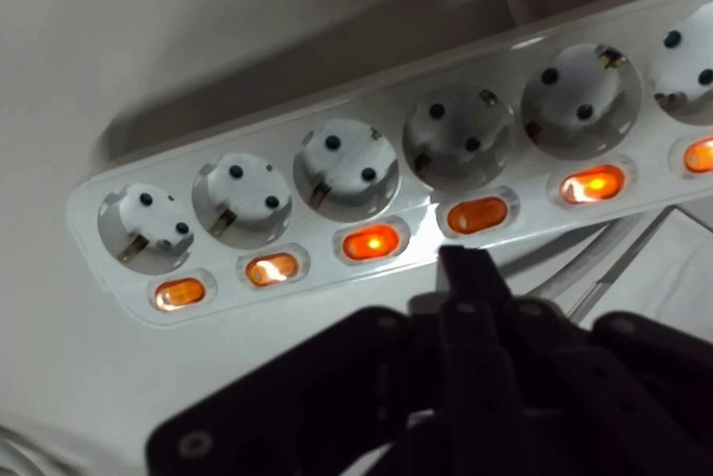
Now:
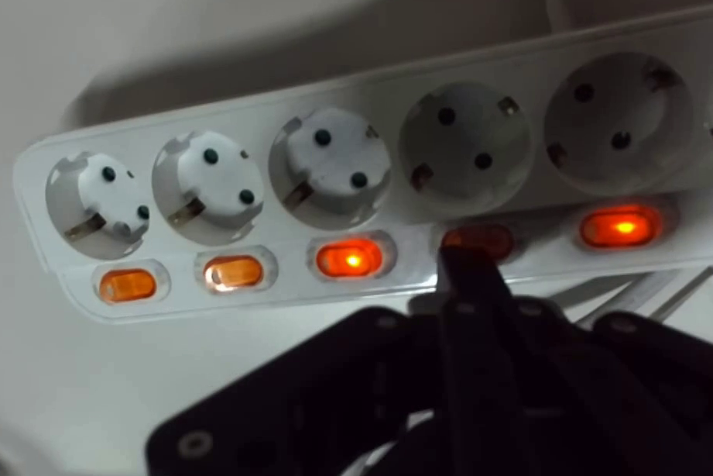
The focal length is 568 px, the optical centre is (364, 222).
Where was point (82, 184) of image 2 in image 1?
[123, 211]
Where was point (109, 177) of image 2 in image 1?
[147, 202]
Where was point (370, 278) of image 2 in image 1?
[390, 257]
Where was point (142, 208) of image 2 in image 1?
[180, 225]
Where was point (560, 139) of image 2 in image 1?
[534, 118]
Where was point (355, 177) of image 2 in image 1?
[365, 172]
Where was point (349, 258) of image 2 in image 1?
[370, 242]
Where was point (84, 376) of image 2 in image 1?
[140, 379]
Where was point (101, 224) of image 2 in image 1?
[145, 244]
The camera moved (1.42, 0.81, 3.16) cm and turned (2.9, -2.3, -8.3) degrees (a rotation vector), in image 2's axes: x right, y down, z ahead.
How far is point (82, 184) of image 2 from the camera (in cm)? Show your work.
Same point in image 1: (123, 211)
Lens distortion: small
Without the rotation = (123, 211) rotated by (-2.9, 2.3, 8.3) degrees = (152, 207)
Parallax in x = 152 - 82 = 70 px
Pixels from centre = 152 - 364 = -212 px
Depth = (focal length * move right - pixels from centre * move ahead) / parallax = (568 * 1.42 - (-212) * 3.16) / 70 = (806.56 - (-669.92)) / 70 = 1476.48 / 70 = 21.1 cm
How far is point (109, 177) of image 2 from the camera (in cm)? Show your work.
Same point in image 1: (147, 202)
Lens distortion: small
Without the rotation = (147, 202) rotated by (-2.9, 2.3, 8.3) degrees = (176, 202)
Parallax in x = 176 - 109 = 67 px
Pixels from centre = 176 - 364 = -188 px
Depth = (focal length * move right - pixels from centre * move ahead) / parallax = (568 * 1.42 - (-188) * 3.16) / 67 = (806.56 - (-594.08)) / 67 = 1400.64 / 67 = 20.9 cm
